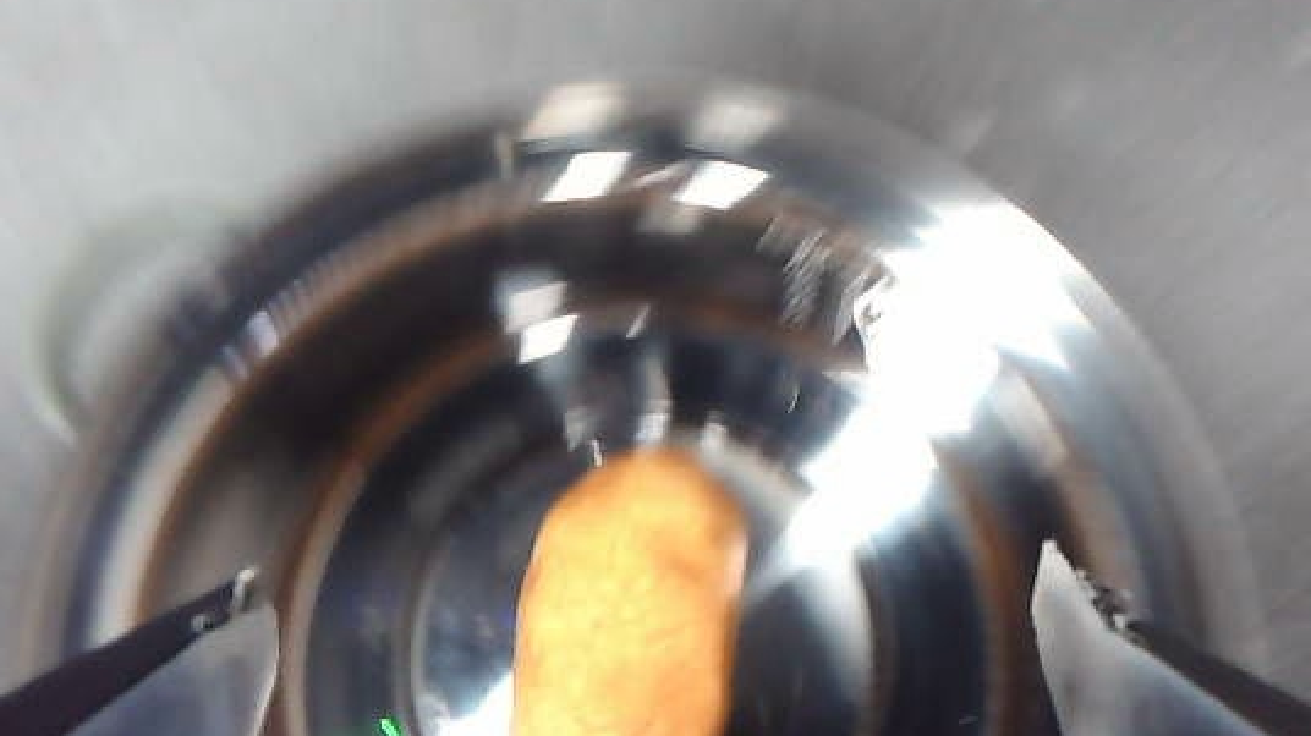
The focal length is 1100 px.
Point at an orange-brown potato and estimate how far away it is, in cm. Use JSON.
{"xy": [624, 639], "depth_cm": 24.2}
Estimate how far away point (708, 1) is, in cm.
41.5
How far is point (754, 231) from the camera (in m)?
0.263
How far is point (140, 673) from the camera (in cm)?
10.0
